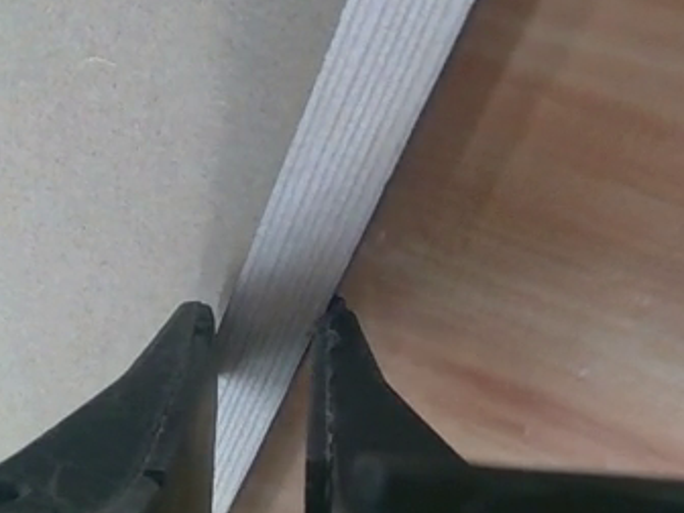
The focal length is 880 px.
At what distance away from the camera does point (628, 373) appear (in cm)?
14.7

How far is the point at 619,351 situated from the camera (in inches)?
5.73

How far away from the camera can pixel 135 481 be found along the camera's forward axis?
0.251ft

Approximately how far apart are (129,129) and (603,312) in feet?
0.28

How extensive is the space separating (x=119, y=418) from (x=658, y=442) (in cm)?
9.8

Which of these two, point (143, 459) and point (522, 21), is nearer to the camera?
point (143, 459)

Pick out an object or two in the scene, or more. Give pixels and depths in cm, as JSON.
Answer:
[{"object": "pale rail", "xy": [412, 3], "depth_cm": 12.2}]

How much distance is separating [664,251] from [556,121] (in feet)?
0.09

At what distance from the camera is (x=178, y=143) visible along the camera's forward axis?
0.488ft

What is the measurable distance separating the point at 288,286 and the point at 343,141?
29 mm

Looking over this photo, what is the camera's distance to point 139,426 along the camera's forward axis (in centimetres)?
9.1

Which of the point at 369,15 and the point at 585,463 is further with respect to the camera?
the point at 585,463

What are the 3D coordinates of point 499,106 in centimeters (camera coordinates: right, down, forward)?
(2.3, -2.2, 13.1)

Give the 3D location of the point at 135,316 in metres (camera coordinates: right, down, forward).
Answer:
(-0.041, 0.012, 0.171)

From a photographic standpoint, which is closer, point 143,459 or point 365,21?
point 143,459

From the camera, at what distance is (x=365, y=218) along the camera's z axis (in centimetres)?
14.1

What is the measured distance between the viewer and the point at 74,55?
146mm

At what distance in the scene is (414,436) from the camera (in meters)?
0.09
